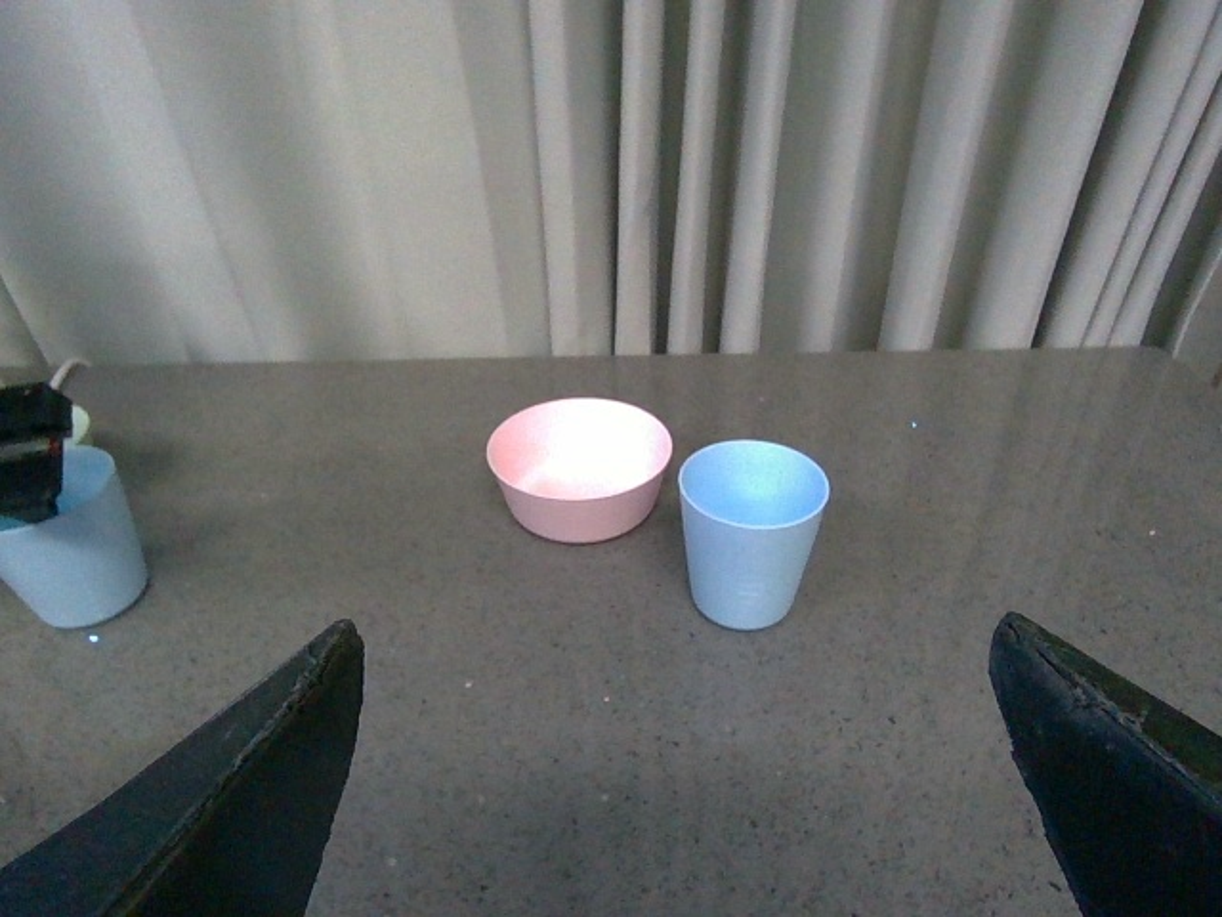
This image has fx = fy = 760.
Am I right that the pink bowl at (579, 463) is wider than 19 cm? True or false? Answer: false
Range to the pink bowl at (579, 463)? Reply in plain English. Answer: I'd estimate 55.3 cm.
